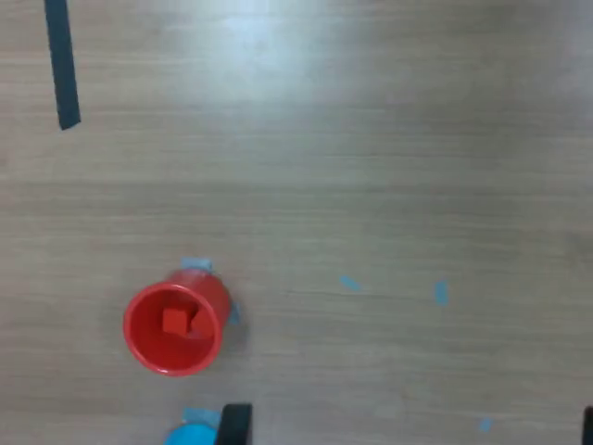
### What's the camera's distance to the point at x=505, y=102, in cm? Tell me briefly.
52.0 cm from the camera.

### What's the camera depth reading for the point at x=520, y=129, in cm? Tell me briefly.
About 52.4 cm from the camera.

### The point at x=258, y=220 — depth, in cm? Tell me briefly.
The camera is 57.7 cm from the point at x=258, y=220.

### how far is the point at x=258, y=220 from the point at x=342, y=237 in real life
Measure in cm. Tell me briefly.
The distance is about 8.8 cm.

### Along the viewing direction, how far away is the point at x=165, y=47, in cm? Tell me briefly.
Somewhere near 54.6 cm.

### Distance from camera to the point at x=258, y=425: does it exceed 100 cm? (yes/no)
No

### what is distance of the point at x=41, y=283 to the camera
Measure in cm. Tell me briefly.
Somewhere near 62.5 cm.

